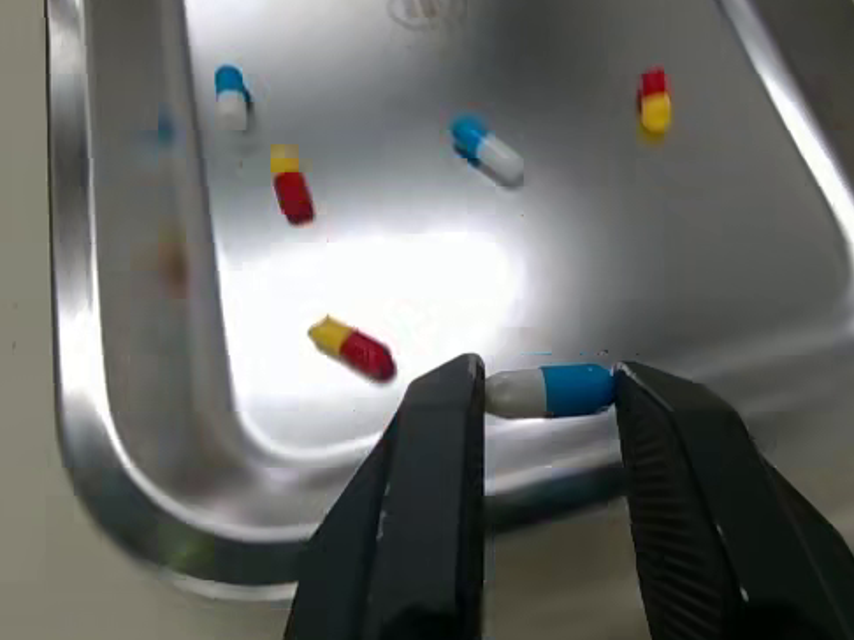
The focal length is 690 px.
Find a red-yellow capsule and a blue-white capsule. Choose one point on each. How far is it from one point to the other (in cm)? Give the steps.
Red-yellow capsule: at (332, 336), depth ≈ 16.3 cm
Blue-white capsule: at (552, 389), depth ≈ 10.1 cm
Offset in the image plane ≈ 4.7 cm
Depth offset = 16.3 - 10.1 = 6.2 cm
Straight-line distance = √(offset in the image plane² + depth offset²) = √(4.7² + 6.2²) = 7.8 cm
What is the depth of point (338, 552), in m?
0.063
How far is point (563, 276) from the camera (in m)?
0.176
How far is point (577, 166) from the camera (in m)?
0.189
